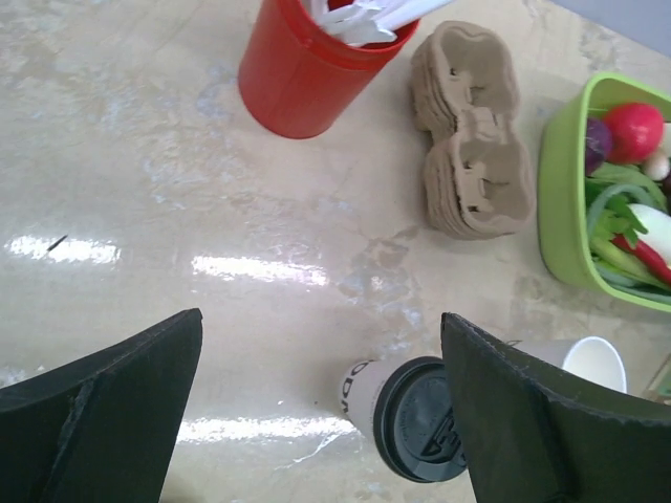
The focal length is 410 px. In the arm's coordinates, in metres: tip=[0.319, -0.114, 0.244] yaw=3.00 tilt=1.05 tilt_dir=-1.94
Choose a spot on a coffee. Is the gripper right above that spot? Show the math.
Coffee: pixel (414, 419)
Going straight down, the gripper lands at: (231, 322)
Gap right in the image ≈ 0.114 m
Gap up in the image ≈ -0.068 m
Image right, in the arm's axes = (cos(yaw), sin(yaw)) = (cos(3.00), sin(3.00)) = (-0.990, 0.141)
Image up, in the arm's axes = (-sin(yaw), cos(yaw)) = (-0.141, -0.990)
Move = gap right × image right + gap up × image up = 0.114 × (-0.990, 0.141) + (-0.068) × (-0.141, -0.990) = (-0.103, 0.083) m
Goal = tip + move = (0.319, -0.114) + (-0.103, 0.083) = (0.216, -0.031) m
Length of the move = √((-0.103)² + 0.083²) = 0.132 m
Lined up (within 0.02 m)? 0.132 ≥ 0.02, so no
